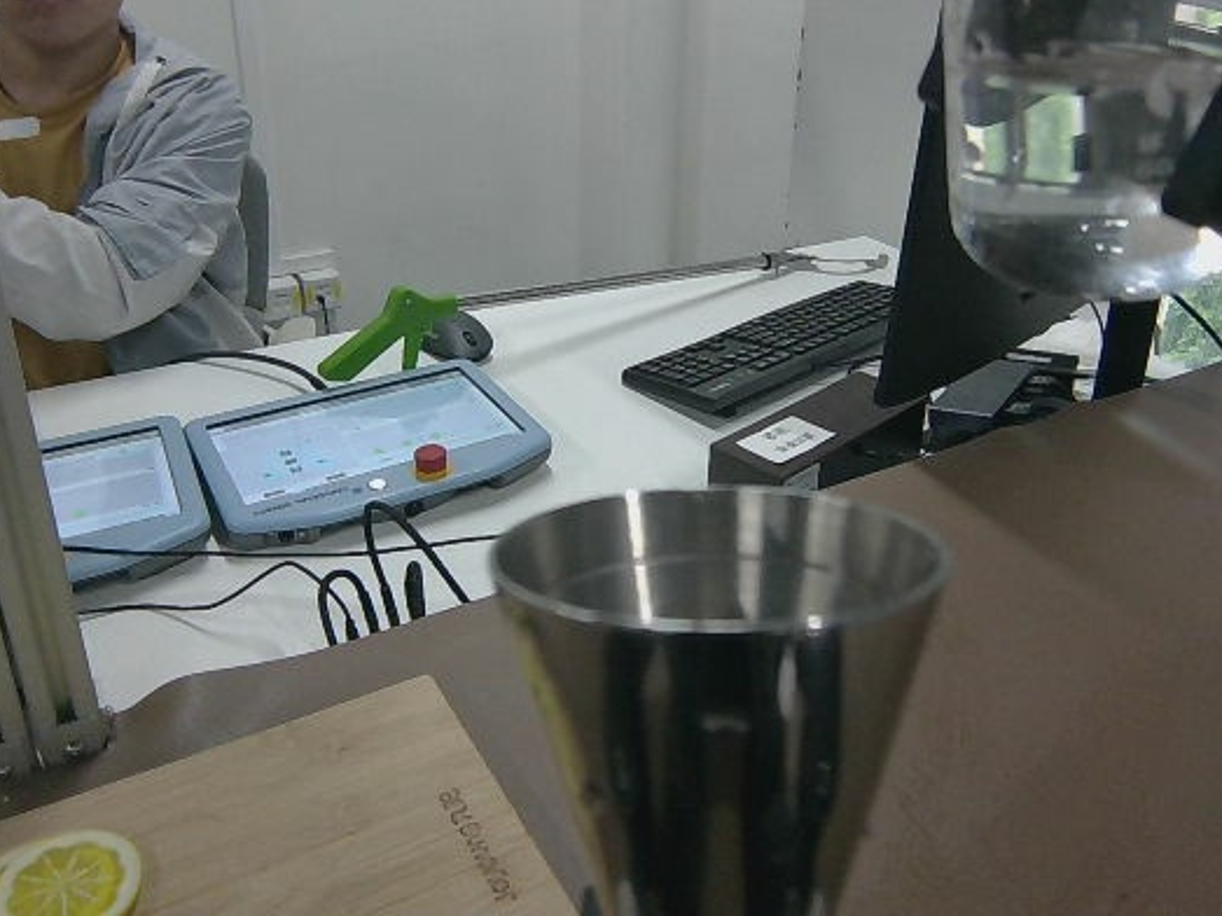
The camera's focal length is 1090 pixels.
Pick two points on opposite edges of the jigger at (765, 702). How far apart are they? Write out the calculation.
True span ≈ 3.6 cm
Opposite edges: (538, 702), (900, 702)
Span in the image = 900 - 538 = 362 px
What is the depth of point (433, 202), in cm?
272.1
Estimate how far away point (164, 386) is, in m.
1.170
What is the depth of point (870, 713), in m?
0.104
